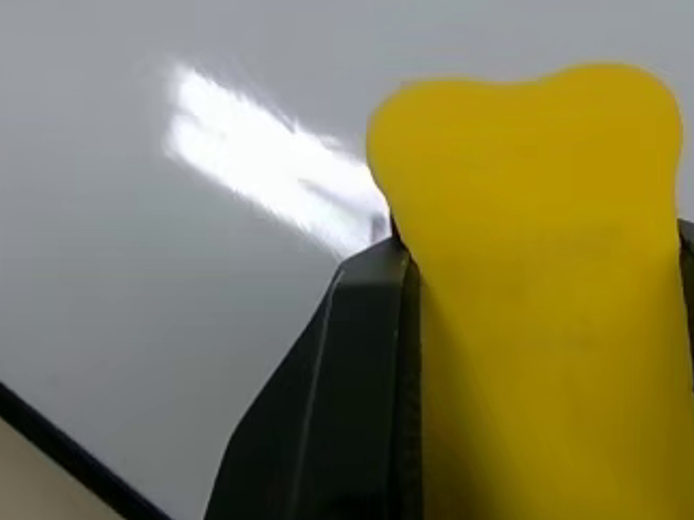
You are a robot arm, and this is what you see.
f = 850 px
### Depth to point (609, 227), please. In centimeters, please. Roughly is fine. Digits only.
9

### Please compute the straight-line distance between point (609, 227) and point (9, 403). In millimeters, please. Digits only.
108

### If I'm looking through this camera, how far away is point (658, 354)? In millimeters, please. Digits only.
84

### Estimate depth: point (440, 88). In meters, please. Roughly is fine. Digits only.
0.10

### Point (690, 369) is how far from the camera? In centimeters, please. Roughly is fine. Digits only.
8

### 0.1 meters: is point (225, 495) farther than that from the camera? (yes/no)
No

